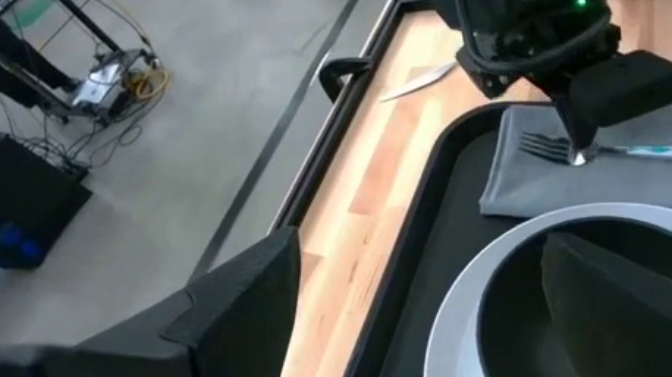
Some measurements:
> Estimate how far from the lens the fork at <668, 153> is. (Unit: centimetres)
39.4 cm
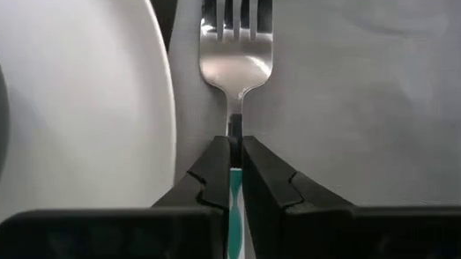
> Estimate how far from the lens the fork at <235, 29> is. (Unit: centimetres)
11.6 cm
